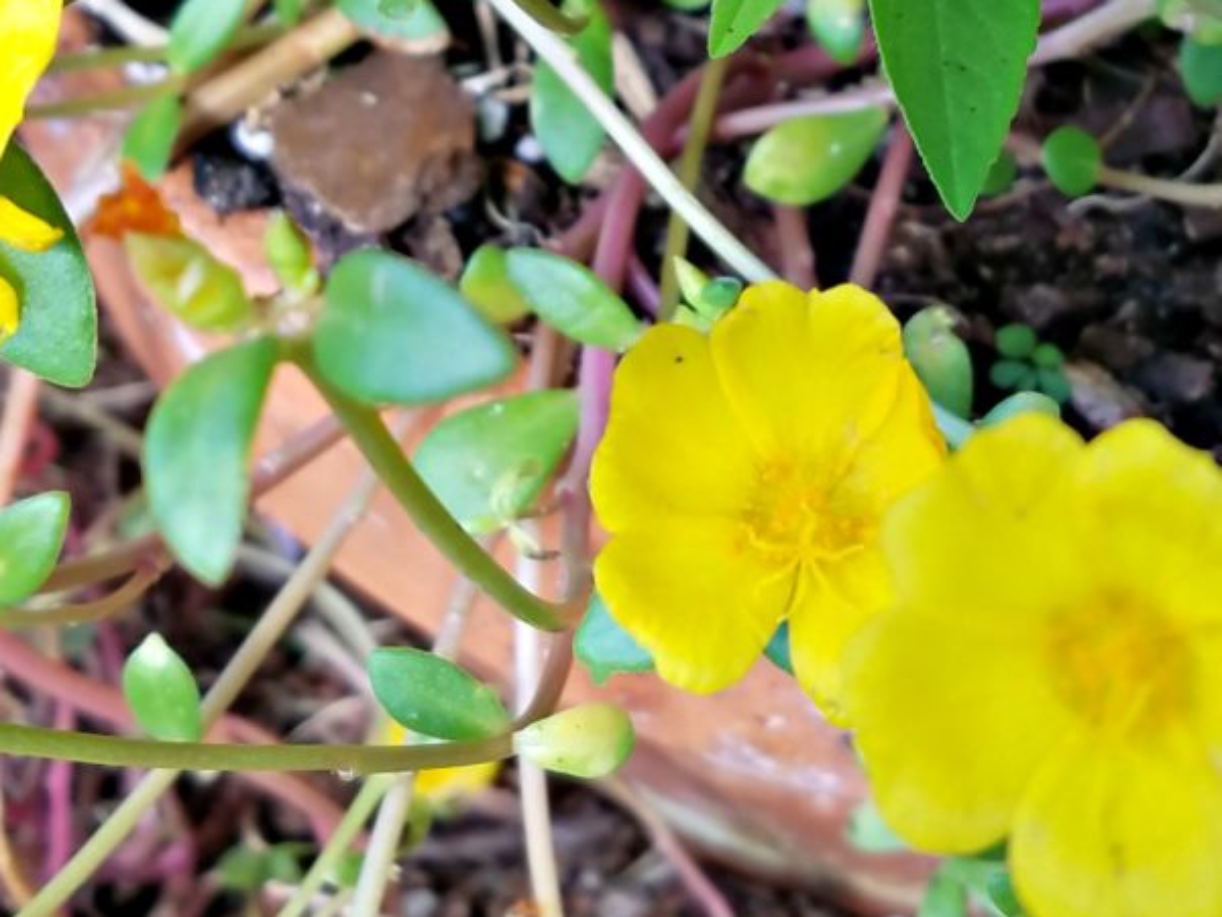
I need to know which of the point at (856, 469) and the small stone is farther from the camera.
small stone

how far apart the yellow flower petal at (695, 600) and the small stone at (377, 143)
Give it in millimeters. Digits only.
74

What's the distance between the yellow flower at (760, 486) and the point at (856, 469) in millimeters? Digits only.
9

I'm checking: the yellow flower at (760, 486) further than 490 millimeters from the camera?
no

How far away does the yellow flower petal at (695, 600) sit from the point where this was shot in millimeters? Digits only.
210

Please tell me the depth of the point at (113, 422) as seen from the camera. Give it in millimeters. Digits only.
324

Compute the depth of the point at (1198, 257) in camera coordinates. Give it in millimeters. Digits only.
259

